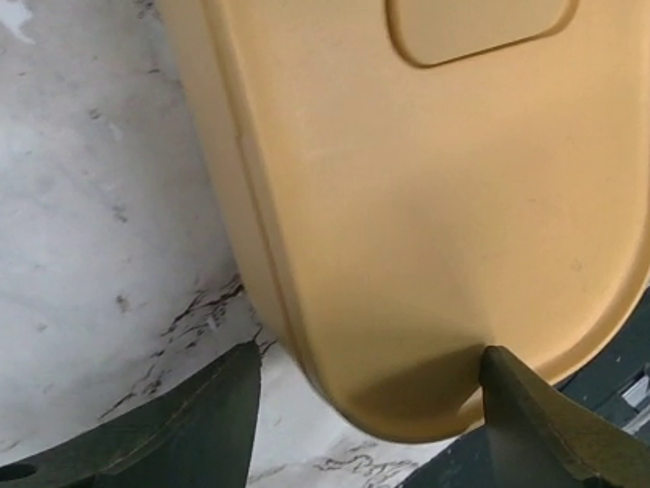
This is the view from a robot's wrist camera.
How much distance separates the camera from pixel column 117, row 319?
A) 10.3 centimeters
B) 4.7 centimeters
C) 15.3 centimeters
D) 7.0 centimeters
C) 15.3 centimeters

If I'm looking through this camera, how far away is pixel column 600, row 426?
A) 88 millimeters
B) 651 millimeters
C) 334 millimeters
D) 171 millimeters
A) 88 millimeters

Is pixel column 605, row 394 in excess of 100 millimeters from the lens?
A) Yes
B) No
A) Yes

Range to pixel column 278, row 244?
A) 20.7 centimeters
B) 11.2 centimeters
B) 11.2 centimeters

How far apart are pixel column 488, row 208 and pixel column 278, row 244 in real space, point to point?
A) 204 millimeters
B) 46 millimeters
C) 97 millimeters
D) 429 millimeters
B) 46 millimeters

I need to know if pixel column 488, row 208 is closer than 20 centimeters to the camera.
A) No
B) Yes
B) Yes

